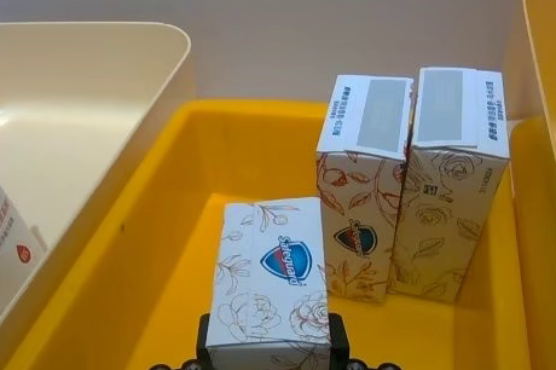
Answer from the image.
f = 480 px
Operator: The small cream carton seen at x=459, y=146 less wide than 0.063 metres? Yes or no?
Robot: Yes.
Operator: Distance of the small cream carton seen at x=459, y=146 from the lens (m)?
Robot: 0.179 metres.
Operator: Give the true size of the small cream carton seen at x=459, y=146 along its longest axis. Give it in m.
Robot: 0.113 metres.
